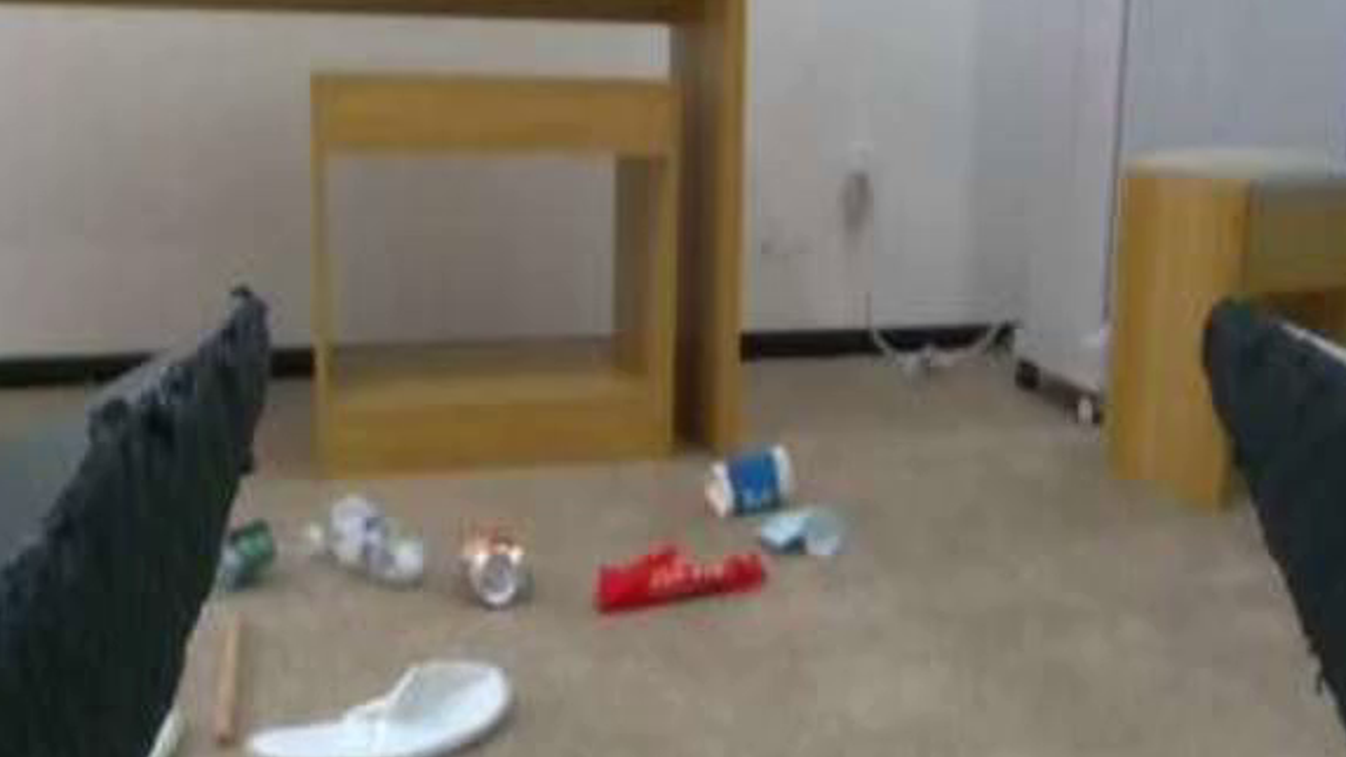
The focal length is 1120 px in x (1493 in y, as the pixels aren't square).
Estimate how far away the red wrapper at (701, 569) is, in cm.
143.5
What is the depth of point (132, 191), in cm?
218.3
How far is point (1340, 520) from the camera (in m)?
0.10
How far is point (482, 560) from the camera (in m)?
1.36
